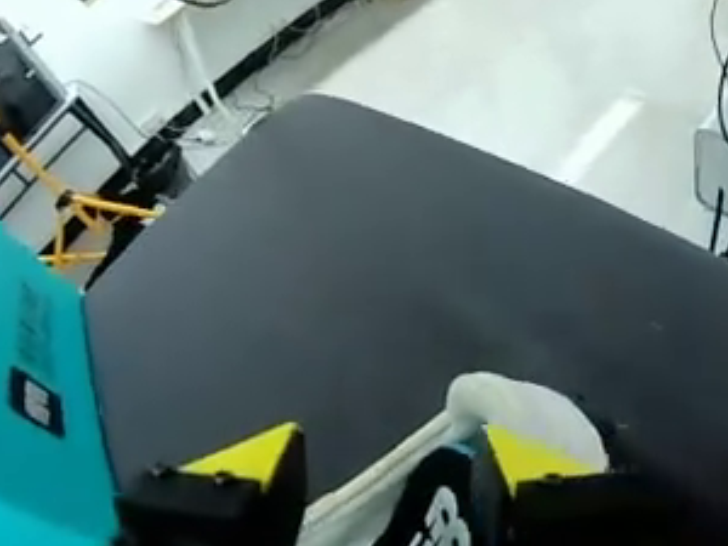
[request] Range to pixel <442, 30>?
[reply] 2.24 m
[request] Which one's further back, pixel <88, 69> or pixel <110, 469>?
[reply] pixel <88, 69>
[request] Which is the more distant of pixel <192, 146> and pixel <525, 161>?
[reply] pixel <192, 146>
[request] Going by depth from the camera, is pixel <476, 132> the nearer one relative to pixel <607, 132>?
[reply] no
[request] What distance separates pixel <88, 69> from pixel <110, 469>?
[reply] 2.75 m
